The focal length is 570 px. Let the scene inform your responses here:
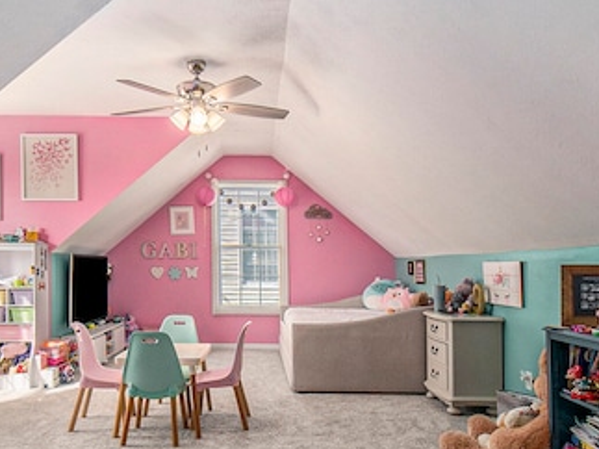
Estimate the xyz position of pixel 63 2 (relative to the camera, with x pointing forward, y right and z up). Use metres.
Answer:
(2.39, -0.99, 0.92)

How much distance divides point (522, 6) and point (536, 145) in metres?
0.89

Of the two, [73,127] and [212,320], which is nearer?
[73,127]

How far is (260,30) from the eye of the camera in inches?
140

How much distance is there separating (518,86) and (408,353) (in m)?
2.93

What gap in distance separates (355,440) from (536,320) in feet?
4.76

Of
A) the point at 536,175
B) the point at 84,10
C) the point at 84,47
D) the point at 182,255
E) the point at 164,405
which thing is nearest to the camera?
the point at 84,10

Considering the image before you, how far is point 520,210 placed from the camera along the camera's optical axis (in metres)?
3.54

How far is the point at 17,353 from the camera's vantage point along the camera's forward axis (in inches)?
196

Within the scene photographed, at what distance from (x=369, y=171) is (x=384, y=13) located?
7.75 ft

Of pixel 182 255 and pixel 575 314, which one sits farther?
pixel 182 255

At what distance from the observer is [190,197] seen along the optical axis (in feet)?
25.0

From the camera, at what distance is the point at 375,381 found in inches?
191

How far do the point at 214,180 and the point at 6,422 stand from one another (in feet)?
14.3

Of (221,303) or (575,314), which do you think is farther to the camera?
(221,303)

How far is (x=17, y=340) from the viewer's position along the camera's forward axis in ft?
16.4

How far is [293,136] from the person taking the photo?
5922mm

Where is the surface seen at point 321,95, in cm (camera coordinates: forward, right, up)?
(419, 14, 91)

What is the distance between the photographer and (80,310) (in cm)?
572

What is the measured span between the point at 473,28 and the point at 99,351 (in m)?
4.77

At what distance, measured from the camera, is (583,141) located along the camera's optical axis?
2506 millimetres

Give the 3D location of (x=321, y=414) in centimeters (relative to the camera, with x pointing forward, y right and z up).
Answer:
(417, 16, -143)

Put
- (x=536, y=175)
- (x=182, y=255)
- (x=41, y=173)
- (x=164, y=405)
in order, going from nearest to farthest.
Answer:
(x=536, y=175) → (x=164, y=405) → (x=41, y=173) → (x=182, y=255)
